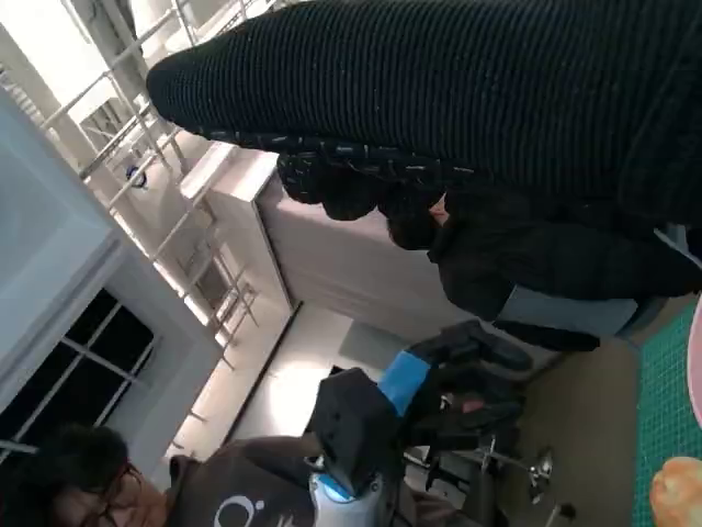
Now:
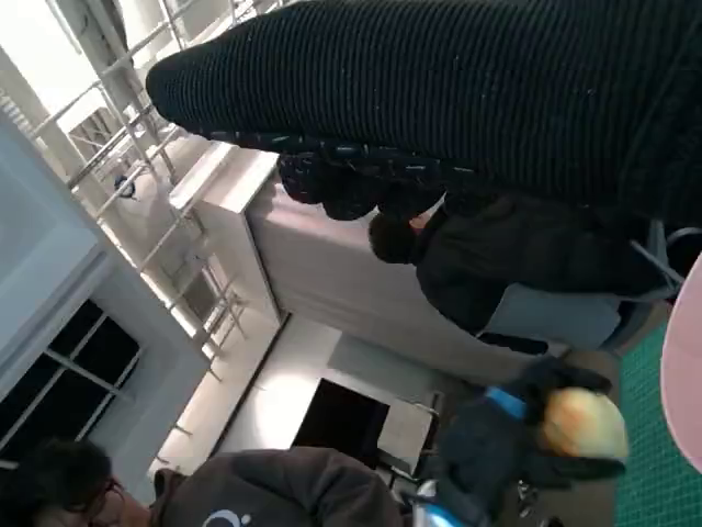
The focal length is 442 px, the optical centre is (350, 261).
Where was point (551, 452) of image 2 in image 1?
moved
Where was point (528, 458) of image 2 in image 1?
moved
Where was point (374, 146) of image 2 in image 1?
on the gripper
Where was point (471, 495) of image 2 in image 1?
moved
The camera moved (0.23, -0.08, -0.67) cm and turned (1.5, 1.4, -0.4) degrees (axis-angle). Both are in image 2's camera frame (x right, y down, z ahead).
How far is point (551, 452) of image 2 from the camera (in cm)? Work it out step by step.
In image 1: it moved, so can't triangulate
Depth ≈ 31.2 cm
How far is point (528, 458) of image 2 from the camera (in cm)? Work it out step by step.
In image 1: it moved, so can't triangulate
Depth ≈ 30.9 cm
